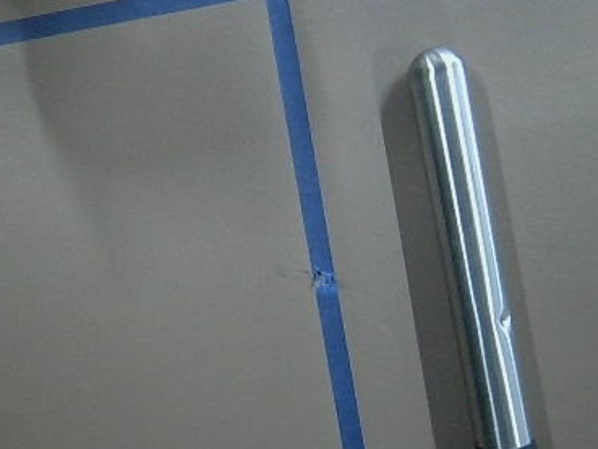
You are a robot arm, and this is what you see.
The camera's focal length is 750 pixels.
Operator: What's the distance from my viewpoint to the point located at column 478, row 282?
Robot: Depth: 32.8 cm.
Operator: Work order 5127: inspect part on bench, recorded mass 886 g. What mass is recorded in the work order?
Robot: The recorded mass is 886 g.
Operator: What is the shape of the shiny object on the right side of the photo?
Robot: It is a long, straight cylinder with a rounded upper end.
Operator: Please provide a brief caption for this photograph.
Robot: Shiny item beside blue lines
Operator: how far the point at column 68, row 34 from the point located at column 478, row 282
Robot: approx 20.8 cm
Operator: Work out how far the point at column 579, row 226 is from the camera's viewpoint.
Robot: 34.9 cm from the camera.
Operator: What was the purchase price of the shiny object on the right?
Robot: The photo cannot show its price.
